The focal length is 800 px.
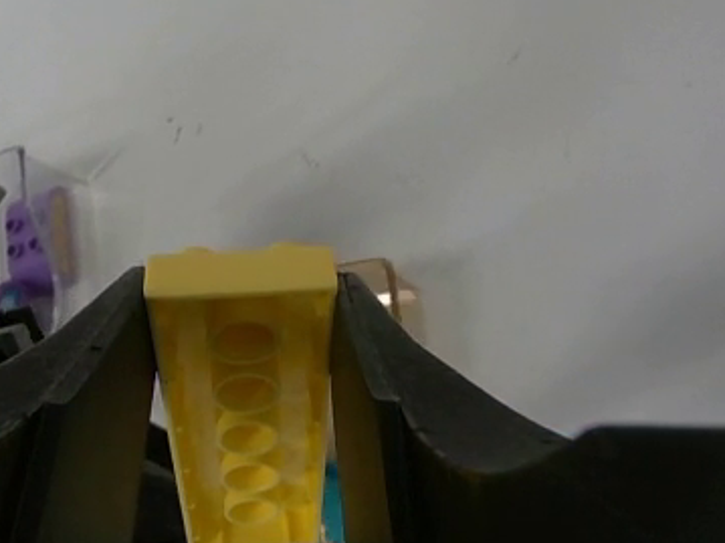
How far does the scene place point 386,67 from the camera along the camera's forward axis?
1.403 ft

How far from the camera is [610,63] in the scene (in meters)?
0.395

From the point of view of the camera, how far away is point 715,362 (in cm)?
36.7

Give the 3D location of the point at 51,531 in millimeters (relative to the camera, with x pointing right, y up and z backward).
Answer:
(-31, -26, -79)

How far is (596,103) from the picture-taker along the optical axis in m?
0.395

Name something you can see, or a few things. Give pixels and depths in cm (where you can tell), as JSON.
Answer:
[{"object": "clear bin", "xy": [59, 194]}, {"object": "amber bin", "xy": [390, 297]}, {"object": "yellow lego", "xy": [241, 396], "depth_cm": 14.5}]

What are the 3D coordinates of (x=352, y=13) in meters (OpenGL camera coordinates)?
(-0.006, 0.146, -0.437)

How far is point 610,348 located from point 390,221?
0.395 ft

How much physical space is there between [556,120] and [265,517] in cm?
28.1

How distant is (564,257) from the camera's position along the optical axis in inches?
15.34

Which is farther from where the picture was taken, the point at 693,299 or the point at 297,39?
the point at 297,39

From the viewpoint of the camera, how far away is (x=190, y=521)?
0.176 m

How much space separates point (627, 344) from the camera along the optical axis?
1.239 feet

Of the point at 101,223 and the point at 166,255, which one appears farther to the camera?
the point at 101,223

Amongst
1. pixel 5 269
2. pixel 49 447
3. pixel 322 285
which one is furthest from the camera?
pixel 5 269

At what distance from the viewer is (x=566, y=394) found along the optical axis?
1.252 feet

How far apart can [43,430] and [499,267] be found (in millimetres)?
335
